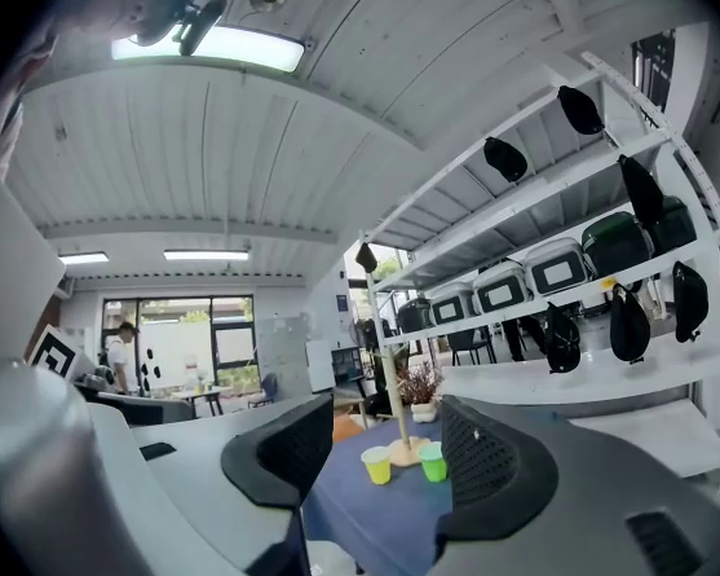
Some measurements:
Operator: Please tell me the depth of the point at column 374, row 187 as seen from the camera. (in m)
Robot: 2.35 m
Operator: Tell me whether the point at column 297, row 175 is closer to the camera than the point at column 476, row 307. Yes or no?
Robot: No
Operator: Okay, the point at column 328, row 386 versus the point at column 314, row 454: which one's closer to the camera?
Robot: The point at column 314, row 454
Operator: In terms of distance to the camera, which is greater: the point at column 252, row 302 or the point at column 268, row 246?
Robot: The point at column 252, row 302
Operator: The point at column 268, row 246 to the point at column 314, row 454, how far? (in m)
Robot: 3.59 m
